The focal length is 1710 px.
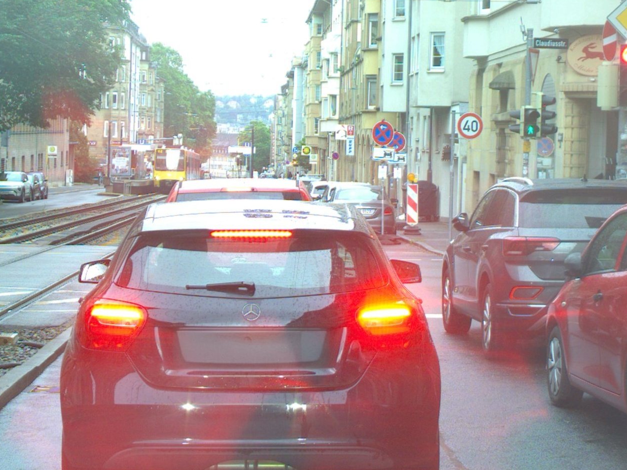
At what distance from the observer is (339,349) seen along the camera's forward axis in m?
7.58

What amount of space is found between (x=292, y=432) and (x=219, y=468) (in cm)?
37

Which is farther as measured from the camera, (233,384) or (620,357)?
(620,357)

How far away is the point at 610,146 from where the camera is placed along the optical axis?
35727 millimetres

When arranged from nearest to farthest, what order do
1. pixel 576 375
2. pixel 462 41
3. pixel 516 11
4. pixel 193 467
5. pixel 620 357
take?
pixel 193 467, pixel 620 357, pixel 576 375, pixel 516 11, pixel 462 41

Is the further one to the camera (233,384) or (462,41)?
(462,41)

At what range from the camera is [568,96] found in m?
37.1

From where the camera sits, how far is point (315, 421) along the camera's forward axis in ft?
24.8

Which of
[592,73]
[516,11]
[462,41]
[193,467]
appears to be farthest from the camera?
[462,41]

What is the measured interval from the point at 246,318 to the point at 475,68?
49809 mm

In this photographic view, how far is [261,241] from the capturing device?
7780 millimetres

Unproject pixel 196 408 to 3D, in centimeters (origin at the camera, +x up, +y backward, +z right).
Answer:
(-76, -753, -51)

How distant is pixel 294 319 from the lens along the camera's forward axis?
24.9ft

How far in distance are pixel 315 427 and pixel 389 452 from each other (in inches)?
13.7

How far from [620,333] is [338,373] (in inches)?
125

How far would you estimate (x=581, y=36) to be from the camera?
3628cm

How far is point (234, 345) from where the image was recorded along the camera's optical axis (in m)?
7.55

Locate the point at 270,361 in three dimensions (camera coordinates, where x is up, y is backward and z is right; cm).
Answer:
(-56, -760, -19)

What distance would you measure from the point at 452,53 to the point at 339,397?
5238cm

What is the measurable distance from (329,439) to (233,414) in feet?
1.45

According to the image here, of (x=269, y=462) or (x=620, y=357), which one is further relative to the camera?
(x=620, y=357)

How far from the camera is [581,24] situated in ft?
114

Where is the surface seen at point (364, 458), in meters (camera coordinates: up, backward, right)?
(-0.98, -7.55, 0.23)
